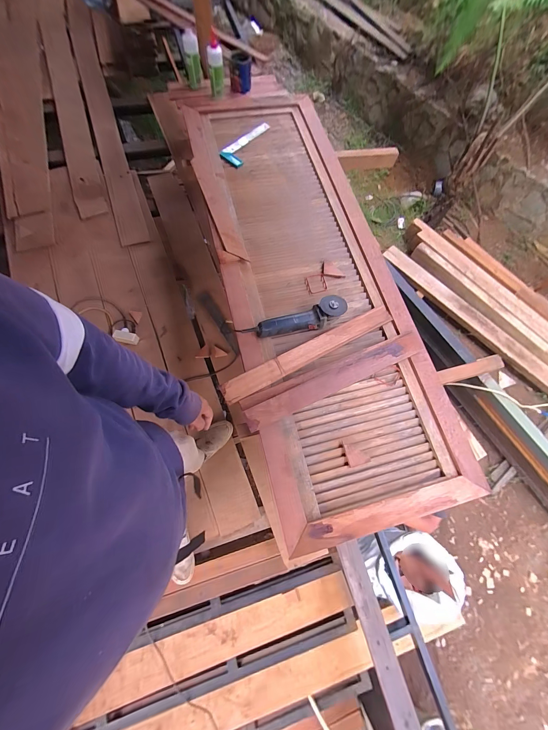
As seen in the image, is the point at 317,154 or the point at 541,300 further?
the point at 541,300

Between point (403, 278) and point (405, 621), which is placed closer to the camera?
point (405, 621)

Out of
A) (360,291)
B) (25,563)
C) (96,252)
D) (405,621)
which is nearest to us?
(25,563)

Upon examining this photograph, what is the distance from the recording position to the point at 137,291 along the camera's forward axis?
150.8 centimetres

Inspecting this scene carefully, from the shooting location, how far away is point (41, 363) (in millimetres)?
215

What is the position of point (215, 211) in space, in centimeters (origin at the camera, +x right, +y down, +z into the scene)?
(-22.4, -58.5, 106.5)

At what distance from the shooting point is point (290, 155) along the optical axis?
1179 mm

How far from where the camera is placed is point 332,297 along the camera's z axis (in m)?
0.88

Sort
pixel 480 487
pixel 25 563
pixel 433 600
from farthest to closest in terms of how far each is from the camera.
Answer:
pixel 433 600 → pixel 480 487 → pixel 25 563

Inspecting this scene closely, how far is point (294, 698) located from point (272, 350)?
5.330 feet

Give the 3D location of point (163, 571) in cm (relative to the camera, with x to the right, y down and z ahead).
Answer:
(-12.3, 23.1, 31.3)

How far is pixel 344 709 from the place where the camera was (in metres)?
1.31

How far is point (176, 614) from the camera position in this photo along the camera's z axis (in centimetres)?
115.7

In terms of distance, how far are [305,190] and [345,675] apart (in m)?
2.19

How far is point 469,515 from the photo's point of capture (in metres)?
1.85

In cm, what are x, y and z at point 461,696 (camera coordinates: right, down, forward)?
(102.5, 181.0, 152.9)

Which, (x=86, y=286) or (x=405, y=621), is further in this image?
(x=86, y=286)

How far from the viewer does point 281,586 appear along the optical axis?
1.24 meters

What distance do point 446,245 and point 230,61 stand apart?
1.87 metres

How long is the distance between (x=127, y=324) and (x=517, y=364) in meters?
2.58

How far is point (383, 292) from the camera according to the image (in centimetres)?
96.9

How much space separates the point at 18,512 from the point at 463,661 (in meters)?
2.42

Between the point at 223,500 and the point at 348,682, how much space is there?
42.51 inches
